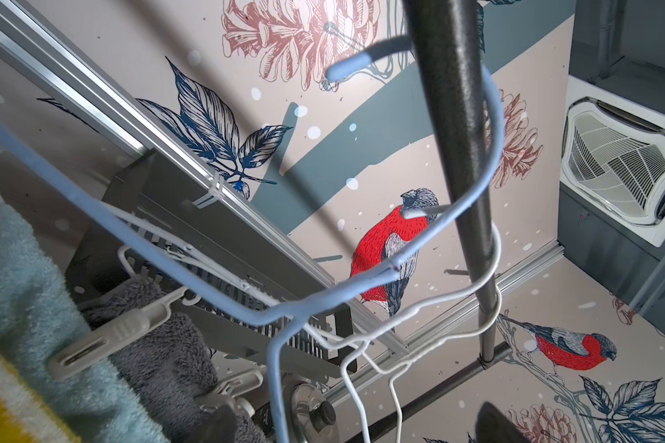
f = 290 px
Question: Estimate how much forward motion is left before the fingertips come level with the whitish clothespin at pixel <142, 320>. Report lengths in cm. No need to be exact.
Answer: The whitish clothespin at pixel <142, 320> lies ahead of the gripper tips, along the gripper axis, by 6 cm.

Question: What's the distance between the gripper's fingertips and the dark grey towel at pixel <164, 365>? Report lengths in cm. No need to be exact.
Answer: Distance from the claw tips to the dark grey towel at pixel <164, 365> is estimated at 17 cm.

Question: How far should I advance the hand so its fingertips are level with the light blue towel at pixel <16, 324>? Report lengths in cm. No need to be exact.
Answer: Ignoring sideways offset, the light blue towel at pixel <16, 324> is ahead of the fingertips along the gripper's axis by 5 cm.

Question: left or right for the whitish clothespin at pixel <142, 320>
Answer: The whitish clothespin at pixel <142, 320> is positioned to the gripper's left.

